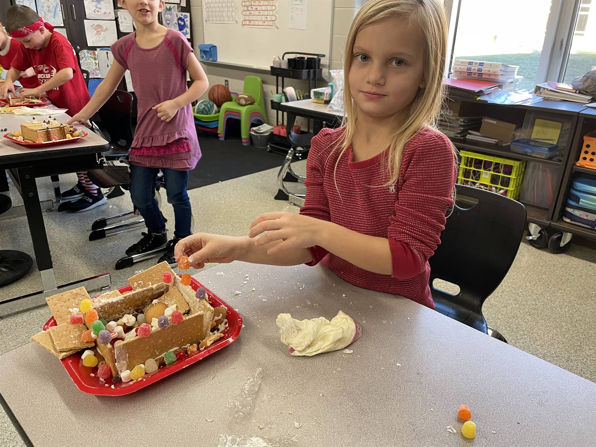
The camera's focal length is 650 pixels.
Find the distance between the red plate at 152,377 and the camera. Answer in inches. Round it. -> 40 in
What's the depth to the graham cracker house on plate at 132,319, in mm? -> 1084 mm
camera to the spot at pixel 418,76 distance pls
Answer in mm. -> 1151 mm
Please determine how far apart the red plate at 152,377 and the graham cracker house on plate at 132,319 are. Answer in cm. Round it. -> 12 cm
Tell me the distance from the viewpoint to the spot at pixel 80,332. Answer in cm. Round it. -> 106 cm
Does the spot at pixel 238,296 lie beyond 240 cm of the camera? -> no
